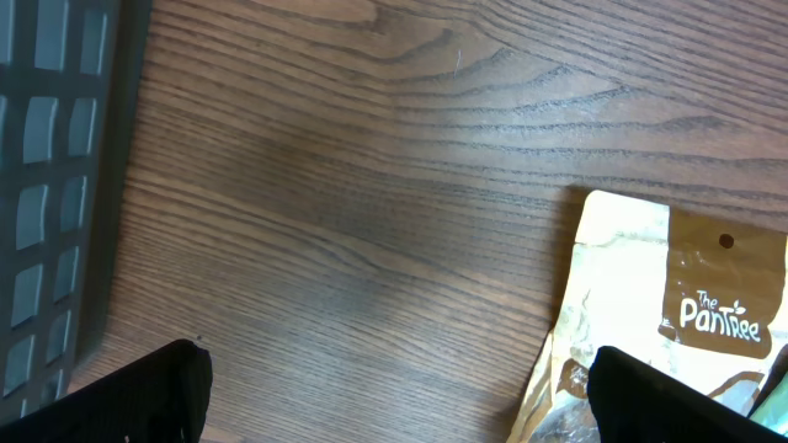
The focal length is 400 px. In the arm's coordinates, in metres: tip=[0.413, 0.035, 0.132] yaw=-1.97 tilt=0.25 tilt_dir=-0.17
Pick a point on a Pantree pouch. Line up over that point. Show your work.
Pantree pouch: at (677, 282)
Spot straight below the gripper: (408, 229)
Gap right in the image ~ 0.133 m
Gap up in the image ~ -0.015 m
Image right, in the arm's axes = (cos(yaw), sin(yaw)) = (cos(-1.97), sin(-1.97)) = (-0.389, -0.921)
Image up, in the arm's axes = (-sin(yaw), cos(yaw)) = (0.921, -0.389)
Move = gap right * image right + gap up * image up = 0.133 * (-0.389, -0.921) + (-0.015) * (0.921, -0.389) = (-0.066, -0.117) m
Target = tip + move = (0.413, 0.035) + (-0.066, -0.117) = (0.347, -0.082) m
Distance to move = sqrt((-0.066)**2 + (-0.117)**2) = 0.134 m
Lined up to begin with (within 0.02 m)? 0.134 >= 0.02, so no
